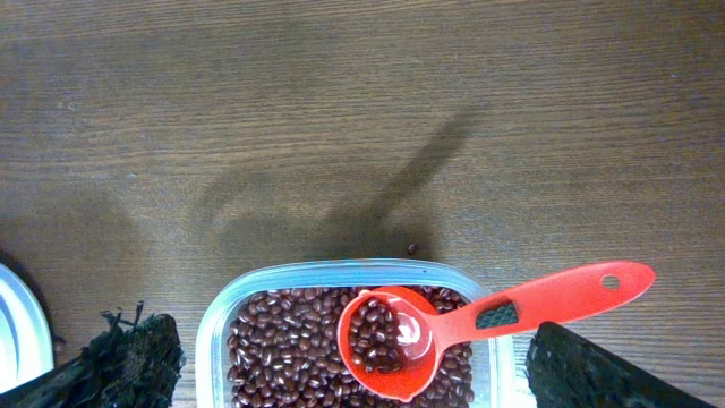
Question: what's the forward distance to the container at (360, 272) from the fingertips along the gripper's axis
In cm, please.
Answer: Approximately 8.3 cm.

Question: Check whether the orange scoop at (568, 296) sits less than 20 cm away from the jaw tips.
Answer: Yes.

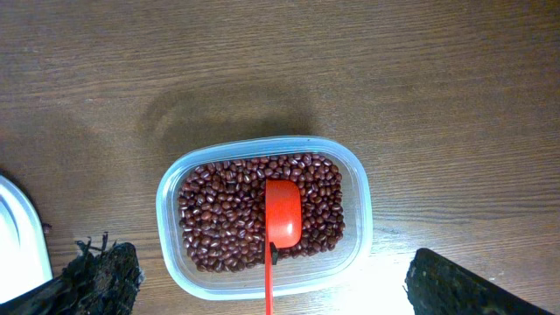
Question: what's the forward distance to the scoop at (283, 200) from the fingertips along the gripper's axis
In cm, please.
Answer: Approximately 11.5 cm.

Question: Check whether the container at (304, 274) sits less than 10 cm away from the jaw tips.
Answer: No.

